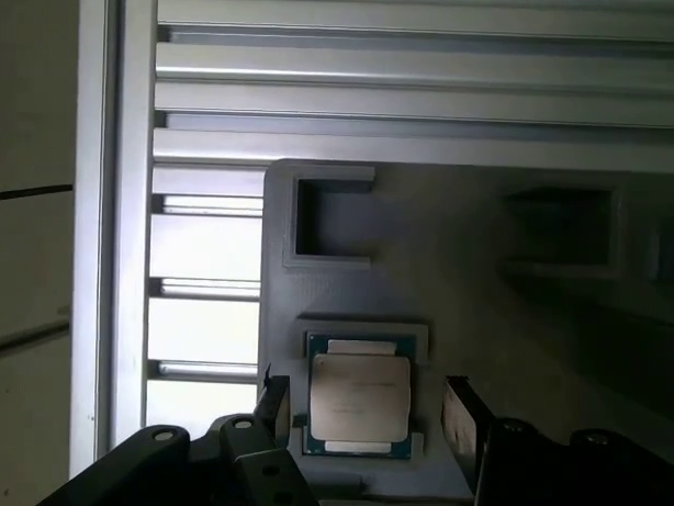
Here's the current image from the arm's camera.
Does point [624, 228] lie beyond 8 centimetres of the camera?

Yes.

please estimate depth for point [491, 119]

Approx. 20.2 centimetres.

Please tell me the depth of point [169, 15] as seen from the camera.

Approx. 20.2 centimetres.

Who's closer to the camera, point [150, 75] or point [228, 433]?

Point [228, 433].

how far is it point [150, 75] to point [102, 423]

Approx. 16.8 centimetres.

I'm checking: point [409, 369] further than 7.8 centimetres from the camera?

Yes.

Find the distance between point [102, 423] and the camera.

Approx. 20.6 centimetres.

